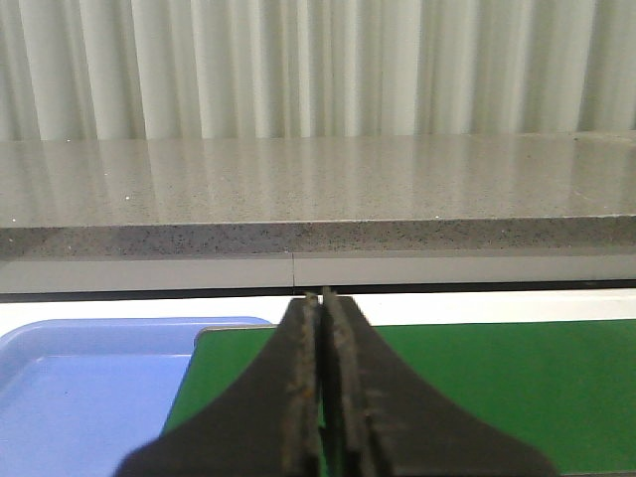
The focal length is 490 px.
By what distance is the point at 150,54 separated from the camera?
1055mm

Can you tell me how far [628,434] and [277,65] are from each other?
94.5 cm

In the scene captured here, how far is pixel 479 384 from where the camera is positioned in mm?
323

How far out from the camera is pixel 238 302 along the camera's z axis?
1.920 ft

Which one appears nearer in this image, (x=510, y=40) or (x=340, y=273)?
(x=340, y=273)

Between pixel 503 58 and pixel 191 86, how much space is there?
26.75 inches

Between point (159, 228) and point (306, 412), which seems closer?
point (306, 412)

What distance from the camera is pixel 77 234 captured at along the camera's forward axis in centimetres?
56.9

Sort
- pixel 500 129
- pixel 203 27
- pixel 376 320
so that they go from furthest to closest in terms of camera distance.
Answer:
pixel 500 129 → pixel 203 27 → pixel 376 320

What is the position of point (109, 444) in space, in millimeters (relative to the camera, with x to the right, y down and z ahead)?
(-157, 171, 368)

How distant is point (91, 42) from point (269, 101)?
0.40m

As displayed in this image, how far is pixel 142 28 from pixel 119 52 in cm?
7.9

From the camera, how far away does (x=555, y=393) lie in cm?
31.2

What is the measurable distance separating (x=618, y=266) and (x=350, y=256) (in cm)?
32.9

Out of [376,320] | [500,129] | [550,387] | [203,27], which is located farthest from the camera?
[500,129]

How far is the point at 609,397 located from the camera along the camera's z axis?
0.31 metres

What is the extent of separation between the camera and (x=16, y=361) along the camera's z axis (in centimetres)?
45.3

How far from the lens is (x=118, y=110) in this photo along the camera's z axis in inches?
43.78

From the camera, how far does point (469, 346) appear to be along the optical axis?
0.36 metres

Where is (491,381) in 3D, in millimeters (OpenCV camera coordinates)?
(114, 109, 325)

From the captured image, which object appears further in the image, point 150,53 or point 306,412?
point 150,53

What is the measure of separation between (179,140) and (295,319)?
1094 millimetres

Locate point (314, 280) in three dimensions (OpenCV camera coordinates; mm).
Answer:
(-5, 80, 603)
